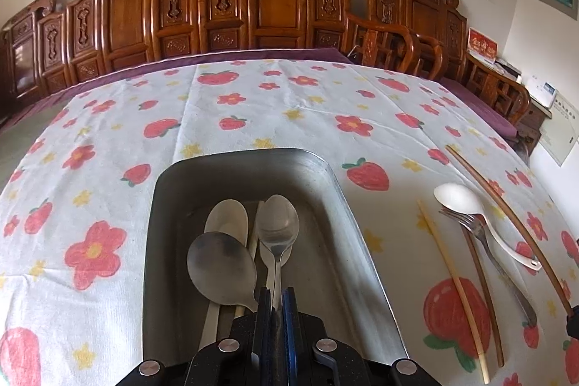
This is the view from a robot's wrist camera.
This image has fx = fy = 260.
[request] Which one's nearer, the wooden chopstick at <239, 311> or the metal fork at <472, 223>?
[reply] the wooden chopstick
